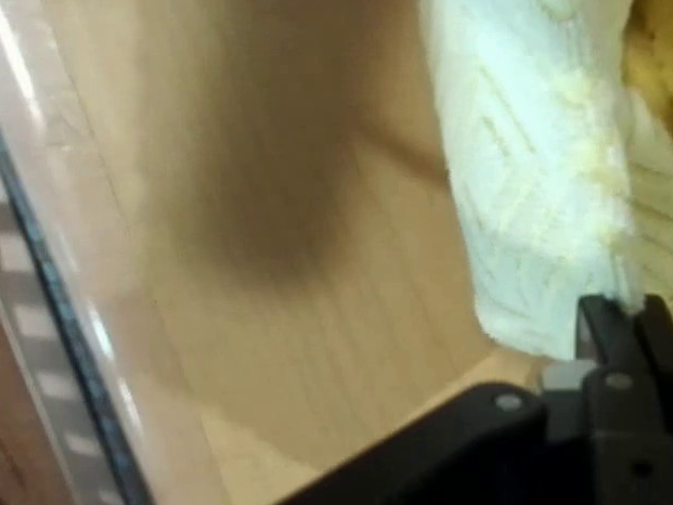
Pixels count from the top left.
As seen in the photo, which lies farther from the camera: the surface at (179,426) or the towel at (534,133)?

The surface at (179,426) lies farther out.

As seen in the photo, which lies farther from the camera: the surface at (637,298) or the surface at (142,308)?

The surface at (142,308) lies farther out.

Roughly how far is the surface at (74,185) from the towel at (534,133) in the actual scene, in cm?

Looks like 15.1 cm.

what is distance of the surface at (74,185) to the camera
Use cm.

Close to 25.9 cm.

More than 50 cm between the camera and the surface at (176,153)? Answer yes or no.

no

